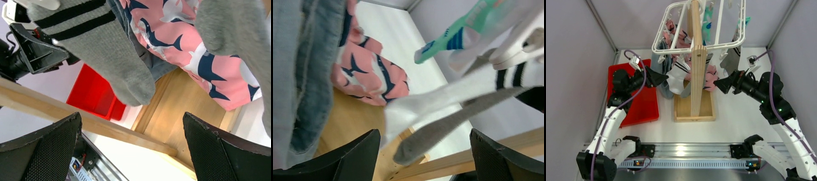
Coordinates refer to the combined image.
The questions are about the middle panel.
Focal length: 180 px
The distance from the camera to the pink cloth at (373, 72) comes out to 35.7 cm.
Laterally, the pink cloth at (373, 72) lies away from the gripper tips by 9.9 cm left.
